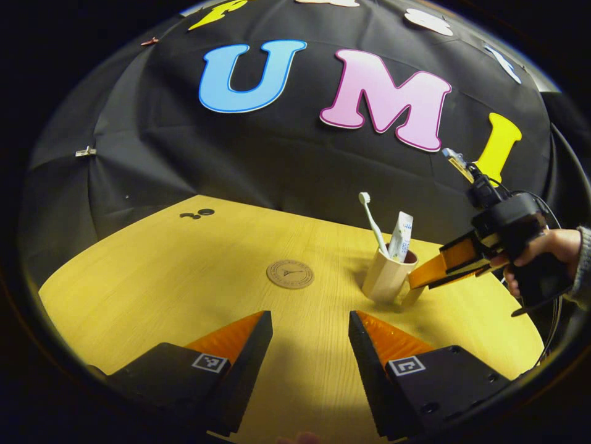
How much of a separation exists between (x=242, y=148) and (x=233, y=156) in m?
0.048

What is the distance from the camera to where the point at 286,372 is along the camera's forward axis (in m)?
0.168

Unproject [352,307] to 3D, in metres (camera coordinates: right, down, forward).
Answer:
(0.094, 0.164, 0.298)

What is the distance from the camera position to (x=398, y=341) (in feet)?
0.288

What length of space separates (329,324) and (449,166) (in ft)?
1.956

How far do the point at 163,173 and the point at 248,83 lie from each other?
0.478m

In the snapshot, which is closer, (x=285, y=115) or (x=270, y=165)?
(x=285, y=115)

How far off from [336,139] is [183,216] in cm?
50.7

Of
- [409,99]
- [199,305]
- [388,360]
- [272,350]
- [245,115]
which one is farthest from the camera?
[245,115]

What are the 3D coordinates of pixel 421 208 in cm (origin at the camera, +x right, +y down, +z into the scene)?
(40.7, -5.4, 54.8)

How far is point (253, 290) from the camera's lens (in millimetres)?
307

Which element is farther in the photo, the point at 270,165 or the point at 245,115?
the point at 270,165

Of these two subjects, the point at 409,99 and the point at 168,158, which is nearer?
the point at 409,99

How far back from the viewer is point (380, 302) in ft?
1.027

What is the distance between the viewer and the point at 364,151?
502 millimetres

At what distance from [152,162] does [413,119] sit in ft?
2.922

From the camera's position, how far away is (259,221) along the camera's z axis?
58.5 cm

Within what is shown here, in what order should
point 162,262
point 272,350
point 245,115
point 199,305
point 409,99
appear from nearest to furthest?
point 272,350 < point 199,305 < point 162,262 < point 409,99 < point 245,115

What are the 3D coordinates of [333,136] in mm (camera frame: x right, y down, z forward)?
(101, -271, 495)

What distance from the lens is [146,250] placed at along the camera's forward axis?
33.4cm

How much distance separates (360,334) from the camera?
10.6cm

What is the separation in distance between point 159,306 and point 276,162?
20.69 inches

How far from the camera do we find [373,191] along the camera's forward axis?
0.567 m
